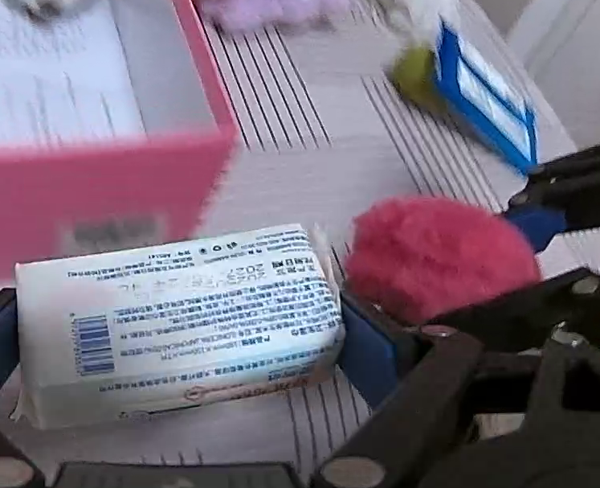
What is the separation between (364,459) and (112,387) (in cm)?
7.5

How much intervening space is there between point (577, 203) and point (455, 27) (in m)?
0.348

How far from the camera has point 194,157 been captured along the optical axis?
22.9 cm

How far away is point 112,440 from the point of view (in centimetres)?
25.5

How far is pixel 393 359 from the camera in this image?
115mm

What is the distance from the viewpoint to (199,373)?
133mm

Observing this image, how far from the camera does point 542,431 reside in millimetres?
75

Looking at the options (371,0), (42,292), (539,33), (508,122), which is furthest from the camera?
(539,33)

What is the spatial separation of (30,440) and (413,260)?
184mm

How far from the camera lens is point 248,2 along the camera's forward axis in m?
0.410

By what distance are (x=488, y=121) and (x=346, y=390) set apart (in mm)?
241

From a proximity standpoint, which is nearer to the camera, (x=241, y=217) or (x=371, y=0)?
(x=241, y=217)

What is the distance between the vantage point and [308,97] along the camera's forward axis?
422 mm

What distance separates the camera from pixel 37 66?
1.125 ft

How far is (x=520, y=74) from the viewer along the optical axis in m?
0.558

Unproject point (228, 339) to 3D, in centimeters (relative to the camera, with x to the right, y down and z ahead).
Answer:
(-1.6, 2.2, 13.7)

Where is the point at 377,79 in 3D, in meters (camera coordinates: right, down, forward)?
(0.065, -0.128, 0.464)

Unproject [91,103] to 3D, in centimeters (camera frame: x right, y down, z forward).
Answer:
(-12.6, -8.5, 34.4)

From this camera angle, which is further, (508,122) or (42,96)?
(508,122)

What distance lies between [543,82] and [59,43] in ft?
3.428

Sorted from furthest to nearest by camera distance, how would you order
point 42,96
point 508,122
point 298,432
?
point 508,122 → point 42,96 → point 298,432

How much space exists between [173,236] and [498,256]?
0.517 feet

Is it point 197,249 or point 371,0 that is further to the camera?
point 371,0
